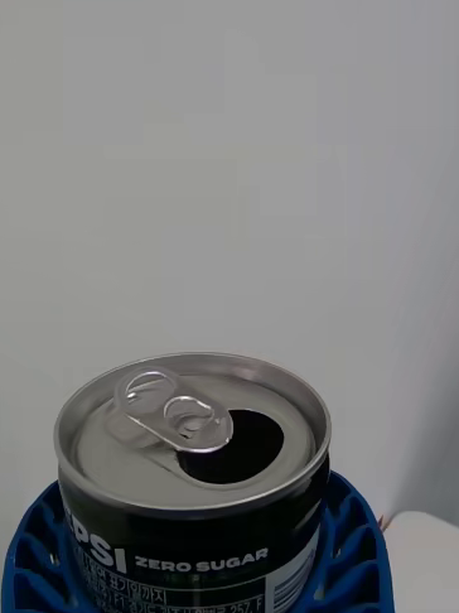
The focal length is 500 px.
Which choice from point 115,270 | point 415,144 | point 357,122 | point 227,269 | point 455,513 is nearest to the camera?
point 115,270

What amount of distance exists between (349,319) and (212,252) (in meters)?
0.21

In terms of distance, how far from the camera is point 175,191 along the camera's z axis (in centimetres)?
27.1

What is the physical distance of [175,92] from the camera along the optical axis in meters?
0.25

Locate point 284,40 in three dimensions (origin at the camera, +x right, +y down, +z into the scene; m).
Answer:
(0.034, -0.165, 0.309)

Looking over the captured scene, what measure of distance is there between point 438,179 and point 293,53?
28.7 cm

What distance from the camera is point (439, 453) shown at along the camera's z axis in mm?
762

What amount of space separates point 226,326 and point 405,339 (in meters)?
0.32

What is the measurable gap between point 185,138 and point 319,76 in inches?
5.35

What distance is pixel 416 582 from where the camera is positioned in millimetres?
634

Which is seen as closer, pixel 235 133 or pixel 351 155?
pixel 235 133

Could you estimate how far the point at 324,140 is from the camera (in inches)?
14.60

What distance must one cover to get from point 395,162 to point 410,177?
3.8 cm

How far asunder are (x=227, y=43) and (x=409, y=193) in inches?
11.39

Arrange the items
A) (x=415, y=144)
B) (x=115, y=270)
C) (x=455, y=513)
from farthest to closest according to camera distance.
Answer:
(x=455, y=513), (x=415, y=144), (x=115, y=270)

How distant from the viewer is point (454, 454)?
2.694 feet

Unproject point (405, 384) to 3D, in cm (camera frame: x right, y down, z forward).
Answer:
(21.1, 9.4, 60.7)

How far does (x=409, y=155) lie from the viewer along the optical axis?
48.1cm

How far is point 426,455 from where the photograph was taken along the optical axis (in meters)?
0.73

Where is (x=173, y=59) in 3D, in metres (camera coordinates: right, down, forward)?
(-0.028, -0.124, 0.248)

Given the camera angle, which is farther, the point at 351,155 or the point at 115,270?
the point at 351,155

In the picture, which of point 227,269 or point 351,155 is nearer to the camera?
point 227,269

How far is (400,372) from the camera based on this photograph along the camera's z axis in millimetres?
588
